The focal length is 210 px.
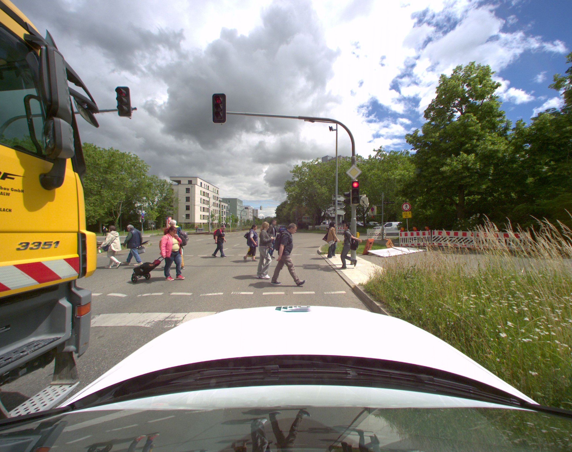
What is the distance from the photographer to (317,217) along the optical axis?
53.5 meters

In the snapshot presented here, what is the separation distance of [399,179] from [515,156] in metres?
7.20

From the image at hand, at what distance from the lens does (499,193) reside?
15.5 metres

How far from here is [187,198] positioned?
2827 inches

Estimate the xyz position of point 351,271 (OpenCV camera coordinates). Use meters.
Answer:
(1.97, 1.47, 6.81)

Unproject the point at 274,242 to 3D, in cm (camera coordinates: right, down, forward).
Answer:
(-40, 45, 553)

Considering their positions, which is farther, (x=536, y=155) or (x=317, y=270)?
(x=536, y=155)

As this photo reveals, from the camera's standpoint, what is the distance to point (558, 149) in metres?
12.4

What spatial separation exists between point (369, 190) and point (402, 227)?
15149 mm

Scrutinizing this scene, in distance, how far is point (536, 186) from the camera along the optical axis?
11574 mm

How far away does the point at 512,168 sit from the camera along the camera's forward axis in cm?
1201

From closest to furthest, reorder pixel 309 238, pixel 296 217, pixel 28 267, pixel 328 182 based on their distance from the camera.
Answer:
pixel 28 267 < pixel 309 238 < pixel 328 182 < pixel 296 217

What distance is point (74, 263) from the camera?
173cm

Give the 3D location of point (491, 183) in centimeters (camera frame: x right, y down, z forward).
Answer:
(1186, -237, 1260)

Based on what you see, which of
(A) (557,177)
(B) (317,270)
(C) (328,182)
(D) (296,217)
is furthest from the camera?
(D) (296,217)

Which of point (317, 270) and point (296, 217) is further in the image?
point (296, 217)

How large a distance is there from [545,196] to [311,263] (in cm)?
1332

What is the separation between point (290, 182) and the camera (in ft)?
144

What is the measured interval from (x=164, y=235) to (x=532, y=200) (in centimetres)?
1856

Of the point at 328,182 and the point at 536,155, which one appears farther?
the point at 328,182

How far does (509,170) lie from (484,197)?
10.6 ft

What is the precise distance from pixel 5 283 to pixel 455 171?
1598cm

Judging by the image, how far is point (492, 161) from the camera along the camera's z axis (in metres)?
15.3
